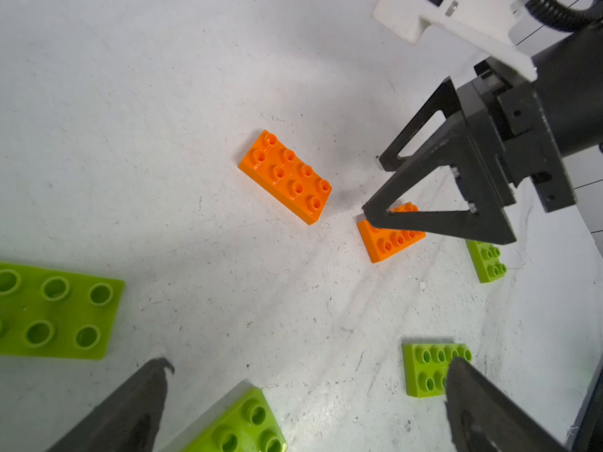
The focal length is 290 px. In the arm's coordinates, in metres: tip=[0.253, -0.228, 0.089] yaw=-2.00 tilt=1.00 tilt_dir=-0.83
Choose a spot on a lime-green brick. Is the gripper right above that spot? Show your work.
Lime-green brick: pixel (238, 430)
Where the gripper would land: (219, 358)
Error right in the image ≈ 0.008 m
Error up in the image ≈ -0.028 m
Image right, in the arm's axes = (cos(yaw), sin(yaw)) = (cos(-2.00), sin(-2.00)) = (-0.416, -0.909)
Image up, in the arm's axes = (-sin(yaw), cos(yaw)) = (0.909, -0.416)
Move = error right * image right + error up * image up = 0.008 * (-0.416, -0.909) + (-0.028) * (0.909, -0.416) = (-0.029, 0.004) m
Goal = tip + move = (0.253, -0.228) + (-0.029, 0.004) = (0.224, -0.224) m
Length of the move = sqrt((-0.029)^2 + 0.004^2) = 0.029 m
Lined up (within 0.02 m)? 0.029 >= 0.02, so no
